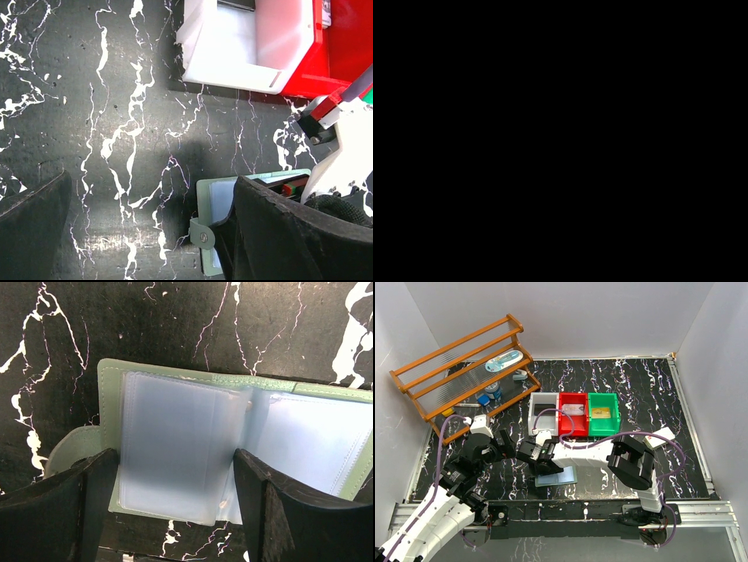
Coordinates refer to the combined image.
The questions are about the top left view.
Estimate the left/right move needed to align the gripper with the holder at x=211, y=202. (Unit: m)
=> right: 0.065 m
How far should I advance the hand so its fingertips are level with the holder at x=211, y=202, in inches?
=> 2.5 in
